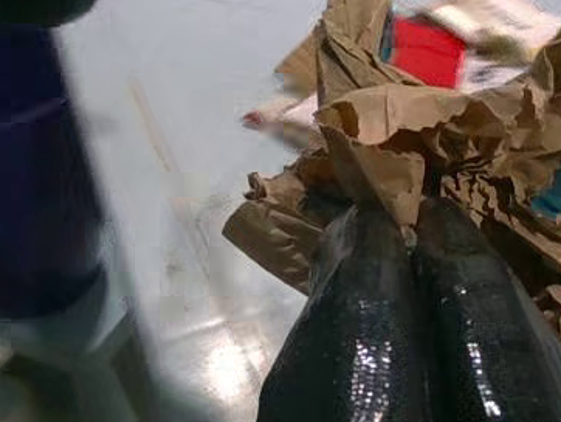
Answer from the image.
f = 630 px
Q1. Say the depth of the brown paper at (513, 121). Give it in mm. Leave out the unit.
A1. 107

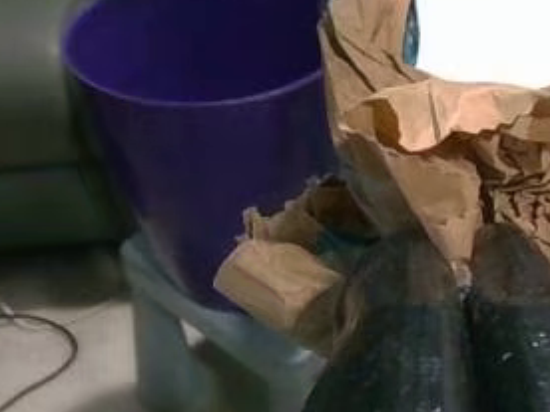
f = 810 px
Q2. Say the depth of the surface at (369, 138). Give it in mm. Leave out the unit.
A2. 106

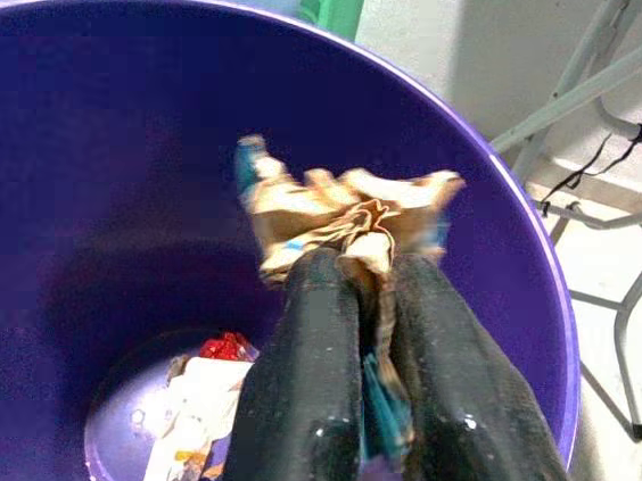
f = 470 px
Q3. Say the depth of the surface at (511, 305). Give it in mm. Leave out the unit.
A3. 209

